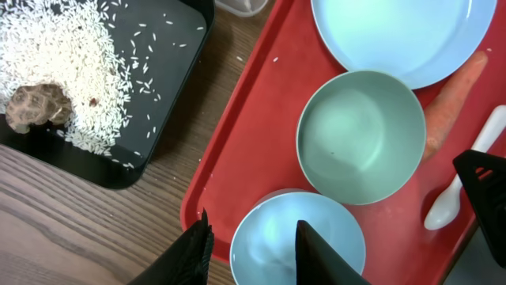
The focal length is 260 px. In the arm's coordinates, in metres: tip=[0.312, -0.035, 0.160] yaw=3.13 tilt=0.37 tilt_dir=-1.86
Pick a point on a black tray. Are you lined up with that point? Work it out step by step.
Black tray: pixel (175, 55)
Going straight down, the gripper lands at: (234, 159)
Offset right in the picture ≈ -0.056 m
Offset up in the picture ≈ 0.100 m
Picture right, in the arm's axes = (cos(yaw), sin(yaw)) = (cos(3.13), sin(3.13)) = (-1.000, 0.012)
Picture up, in the arm's axes = (-sin(yaw), cos(yaw)) = (-0.012, -1.000)
Move = offset right · picture right + offset up · picture up = -0.056 · (-1.000, 0.012) + 0.100 · (-0.012, -1.000) = (0.055, -0.101) m
Goal = tip + move = (0.312, -0.035) + (0.055, -0.101) = (0.367, -0.136) m
Distance to move = √(0.055² + (-0.101)²) = 0.115 m
Lined up (within 0.02 m)? 0.115 ≥ 0.02, so no
